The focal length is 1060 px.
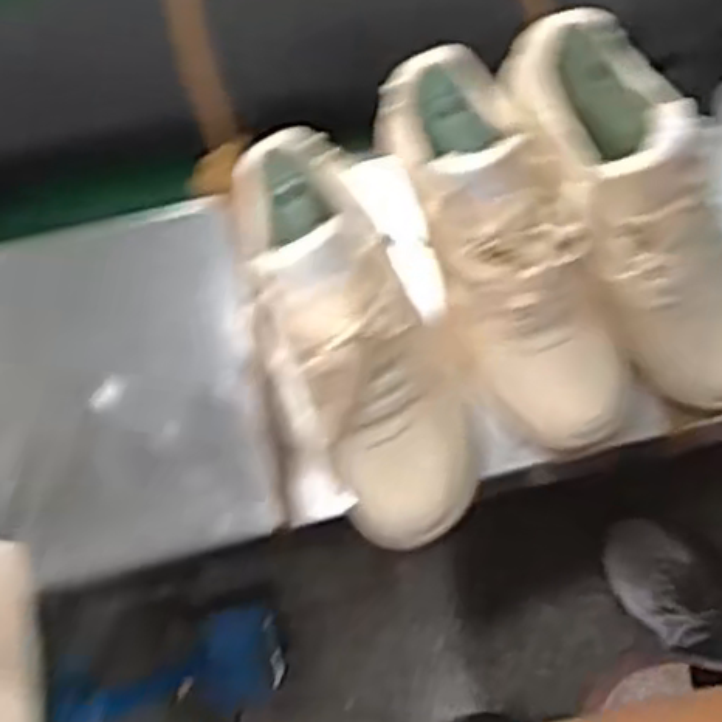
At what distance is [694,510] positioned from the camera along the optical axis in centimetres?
135.1

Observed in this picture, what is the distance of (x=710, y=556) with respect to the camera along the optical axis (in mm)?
1346

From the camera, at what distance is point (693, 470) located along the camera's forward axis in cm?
135.4

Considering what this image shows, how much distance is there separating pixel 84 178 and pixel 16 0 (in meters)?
0.144

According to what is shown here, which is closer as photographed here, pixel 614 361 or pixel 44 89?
pixel 614 361

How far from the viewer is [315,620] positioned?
137.6 centimetres

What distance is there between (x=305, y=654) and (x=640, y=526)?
45.0cm

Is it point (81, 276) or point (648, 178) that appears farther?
point (81, 276)

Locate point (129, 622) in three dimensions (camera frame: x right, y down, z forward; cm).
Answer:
(-25.9, 29.5, 129.4)

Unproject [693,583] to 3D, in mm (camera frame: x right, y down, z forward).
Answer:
(426, 285, 1345)

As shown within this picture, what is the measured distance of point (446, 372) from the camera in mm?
668

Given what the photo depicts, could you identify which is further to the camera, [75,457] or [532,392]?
[75,457]

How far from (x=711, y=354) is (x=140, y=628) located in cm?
86.7

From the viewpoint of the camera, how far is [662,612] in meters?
1.261

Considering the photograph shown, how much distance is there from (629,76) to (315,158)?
0.670 ft

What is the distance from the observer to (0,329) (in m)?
0.760

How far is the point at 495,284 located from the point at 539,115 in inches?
4.26

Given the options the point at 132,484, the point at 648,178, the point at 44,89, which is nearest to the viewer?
the point at 648,178

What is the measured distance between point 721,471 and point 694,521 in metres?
0.073

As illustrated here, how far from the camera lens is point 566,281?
2.080ft

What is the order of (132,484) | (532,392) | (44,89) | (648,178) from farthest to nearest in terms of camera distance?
(44,89) > (132,484) > (532,392) > (648,178)

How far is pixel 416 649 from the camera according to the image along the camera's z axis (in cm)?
138.7

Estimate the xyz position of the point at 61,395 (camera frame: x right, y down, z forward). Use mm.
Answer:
(-199, 22, 757)
